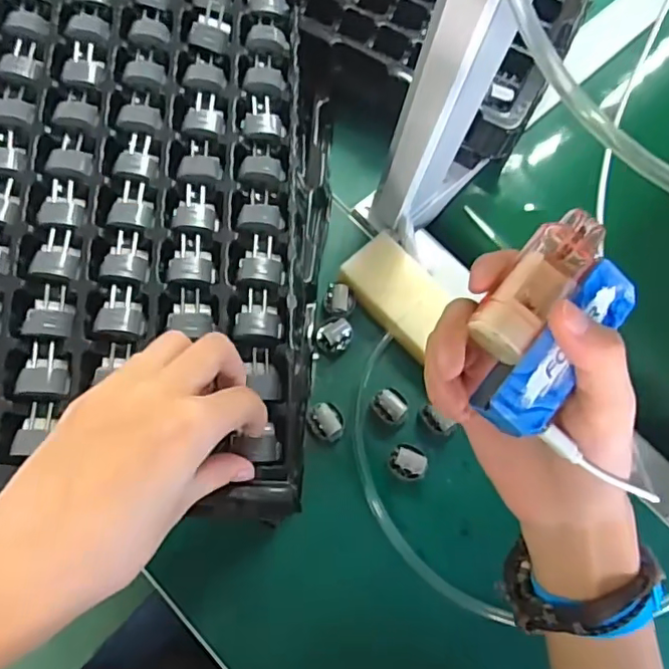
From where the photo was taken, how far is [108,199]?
1.098ft

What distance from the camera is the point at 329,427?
16.66 inches

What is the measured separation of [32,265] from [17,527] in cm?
16.3

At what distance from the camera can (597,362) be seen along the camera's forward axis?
0.216 metres

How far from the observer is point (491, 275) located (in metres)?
0.240

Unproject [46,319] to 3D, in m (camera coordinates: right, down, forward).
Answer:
(-0.155, -0.008, 0.316)

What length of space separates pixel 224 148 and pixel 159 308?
0.350ft

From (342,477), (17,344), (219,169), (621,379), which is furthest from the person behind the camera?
(342,477)

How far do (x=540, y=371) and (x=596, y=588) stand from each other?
0.125m

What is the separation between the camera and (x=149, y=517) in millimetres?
221

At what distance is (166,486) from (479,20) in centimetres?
26.3

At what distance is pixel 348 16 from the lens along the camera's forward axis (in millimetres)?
487

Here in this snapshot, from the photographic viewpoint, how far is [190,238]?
1.092ft

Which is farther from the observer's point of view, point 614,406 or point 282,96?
point 282,96

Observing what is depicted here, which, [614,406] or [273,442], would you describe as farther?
[273,442]

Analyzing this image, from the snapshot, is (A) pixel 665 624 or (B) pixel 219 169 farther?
(A) pixel 665 624

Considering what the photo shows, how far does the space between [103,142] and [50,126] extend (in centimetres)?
3.4

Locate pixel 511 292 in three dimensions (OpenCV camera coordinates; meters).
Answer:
(0.071, -0.017, 0.235)

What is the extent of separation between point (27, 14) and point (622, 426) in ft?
1.349

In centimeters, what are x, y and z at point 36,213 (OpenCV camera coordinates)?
(-16.7, -6.8, 32.8)

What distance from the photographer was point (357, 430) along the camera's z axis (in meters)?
0.437

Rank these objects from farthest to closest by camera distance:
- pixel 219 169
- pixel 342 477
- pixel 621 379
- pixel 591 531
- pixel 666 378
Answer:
pixel 666 378, pixel 342 477, pixel 219 169, pixel 591 531, pixel 621 379

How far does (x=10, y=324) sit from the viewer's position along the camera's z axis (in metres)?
0.308
